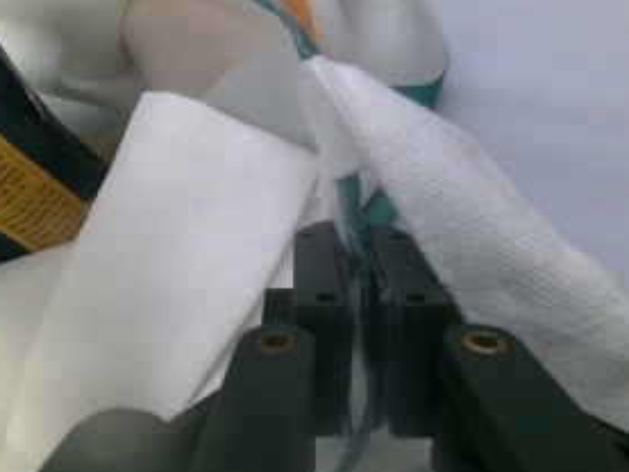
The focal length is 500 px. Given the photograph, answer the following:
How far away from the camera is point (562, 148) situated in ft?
0.643

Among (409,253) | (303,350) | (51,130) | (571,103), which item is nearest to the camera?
(303,350)

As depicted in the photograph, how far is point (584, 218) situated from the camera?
0.181 metres

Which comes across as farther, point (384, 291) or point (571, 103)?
point (571, 103)

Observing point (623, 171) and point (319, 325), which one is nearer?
point (319, 325)

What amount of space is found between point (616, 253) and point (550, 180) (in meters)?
0.035

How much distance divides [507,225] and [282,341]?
43mm

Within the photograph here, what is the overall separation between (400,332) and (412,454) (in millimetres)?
76

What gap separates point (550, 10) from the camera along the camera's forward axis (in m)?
0.232

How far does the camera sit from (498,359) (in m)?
0.066

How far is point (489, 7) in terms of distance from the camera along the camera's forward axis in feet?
0.788

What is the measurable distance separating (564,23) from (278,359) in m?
0.229

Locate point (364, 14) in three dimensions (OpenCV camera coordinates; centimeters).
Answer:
(1.8, -7.8, 17.3)

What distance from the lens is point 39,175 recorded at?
0.476 ft

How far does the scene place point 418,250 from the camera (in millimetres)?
95

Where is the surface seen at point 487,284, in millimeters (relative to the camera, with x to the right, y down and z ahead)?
(30, 8, 85)

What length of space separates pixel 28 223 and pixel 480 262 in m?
0.133

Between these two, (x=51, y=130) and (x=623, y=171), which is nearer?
(x=51, y=130)

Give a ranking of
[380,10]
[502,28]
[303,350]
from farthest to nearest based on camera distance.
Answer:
[502,28] > [380,10] > [303,350]

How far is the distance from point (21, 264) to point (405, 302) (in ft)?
0.436

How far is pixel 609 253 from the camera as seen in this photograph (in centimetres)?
17.3

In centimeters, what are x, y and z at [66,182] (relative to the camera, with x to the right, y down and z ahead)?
(-7.9, -1.7, 15.5)

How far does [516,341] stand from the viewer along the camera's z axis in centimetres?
7.0
